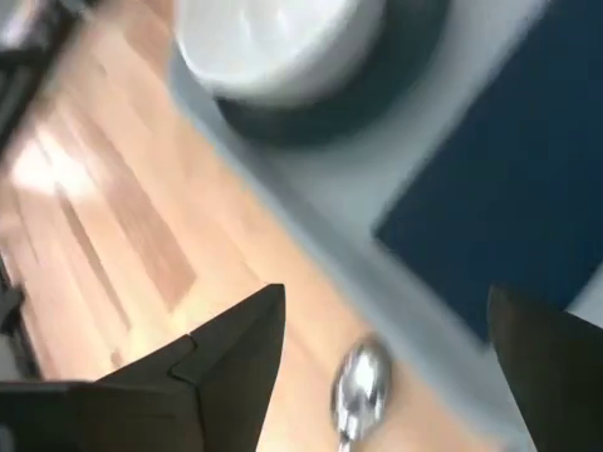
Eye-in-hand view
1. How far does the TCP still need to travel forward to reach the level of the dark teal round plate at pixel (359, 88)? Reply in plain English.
8.8 inches ahead.
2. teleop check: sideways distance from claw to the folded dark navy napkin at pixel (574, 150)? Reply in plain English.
4.5 inches to the right.
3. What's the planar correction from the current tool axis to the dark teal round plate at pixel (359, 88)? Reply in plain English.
To center the dark teal round plate at pixel (359, 88) on the tool axis, the gripper moves 0.1 inches to the left and 1.8 inches up.
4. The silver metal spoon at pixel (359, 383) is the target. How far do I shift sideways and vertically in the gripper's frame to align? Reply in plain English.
The sideways and vertical offset from the gripper's axis to the silver metal spoon at pixel (359, 383) is 0.1 inches to the left and 5.1 inches down.
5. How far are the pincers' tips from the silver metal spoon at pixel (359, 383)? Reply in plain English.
Looks like 6.8 inches.
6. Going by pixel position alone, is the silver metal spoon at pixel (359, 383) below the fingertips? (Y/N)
Y.
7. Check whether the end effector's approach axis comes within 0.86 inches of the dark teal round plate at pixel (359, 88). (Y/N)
N
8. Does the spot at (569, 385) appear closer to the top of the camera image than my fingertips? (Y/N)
N.
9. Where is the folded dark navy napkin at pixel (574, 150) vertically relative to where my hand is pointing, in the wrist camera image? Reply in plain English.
Around 0.7 inches up, I think.
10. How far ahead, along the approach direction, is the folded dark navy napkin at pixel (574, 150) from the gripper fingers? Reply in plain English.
The folded dark navy napkin at pixel (574, 150): 5.1 inches.
